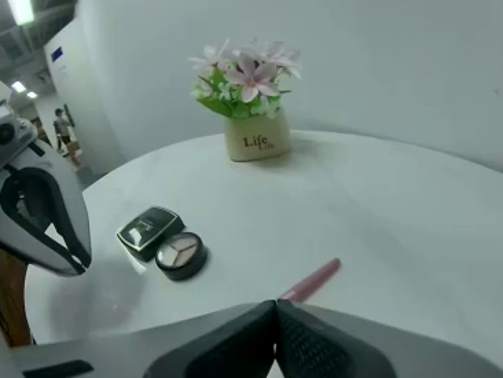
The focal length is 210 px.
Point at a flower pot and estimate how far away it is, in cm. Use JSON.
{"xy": [254, 138], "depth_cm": 33.8}
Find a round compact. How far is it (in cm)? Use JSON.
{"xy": [180, 257], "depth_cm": 18.0}
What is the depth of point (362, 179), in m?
0.280
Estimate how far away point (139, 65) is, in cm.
85.7
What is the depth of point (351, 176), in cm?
28.9
